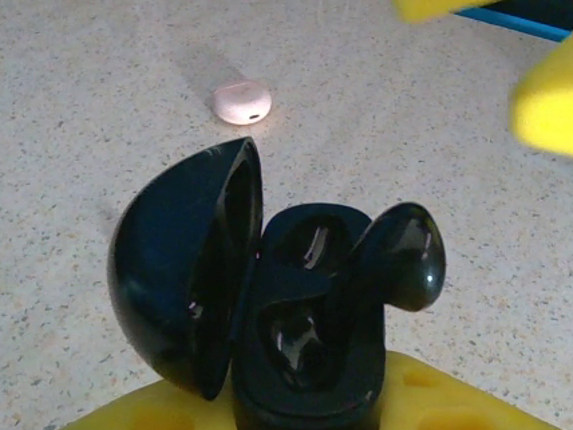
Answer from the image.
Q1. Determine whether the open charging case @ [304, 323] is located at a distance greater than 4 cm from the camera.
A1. yes

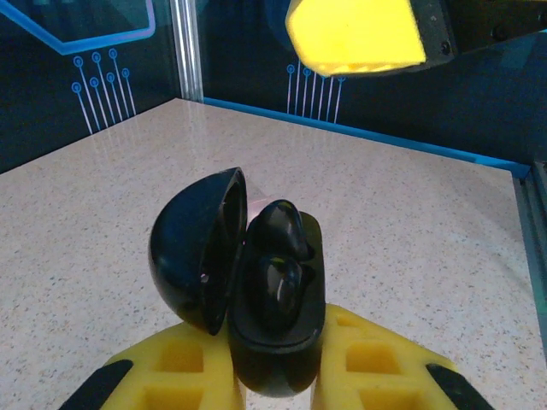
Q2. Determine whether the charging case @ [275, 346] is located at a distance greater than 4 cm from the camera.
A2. yes

